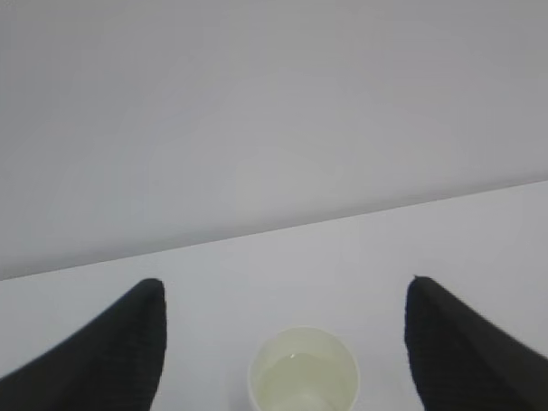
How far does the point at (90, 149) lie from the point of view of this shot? The depth is 17.9 inches.
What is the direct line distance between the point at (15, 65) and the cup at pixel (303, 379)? Best guess: 14.0 inches.
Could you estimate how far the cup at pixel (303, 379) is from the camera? Its depth is about 13.1 inches.
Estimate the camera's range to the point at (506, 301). The depth is 17.2 inches.
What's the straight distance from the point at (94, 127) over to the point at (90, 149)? Estimated: 1.0 inches.
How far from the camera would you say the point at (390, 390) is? Its depth is about 14.4 inches.
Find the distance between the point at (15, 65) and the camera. The depth is 15.3 inches.
